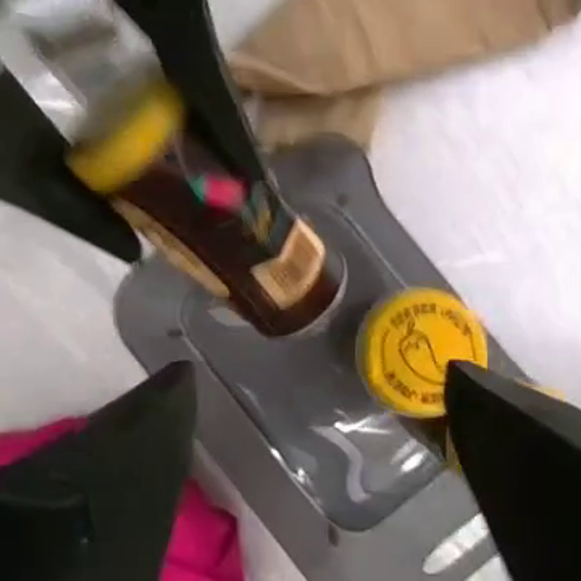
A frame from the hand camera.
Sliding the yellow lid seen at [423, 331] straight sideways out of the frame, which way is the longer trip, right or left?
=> left
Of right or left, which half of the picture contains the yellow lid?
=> right
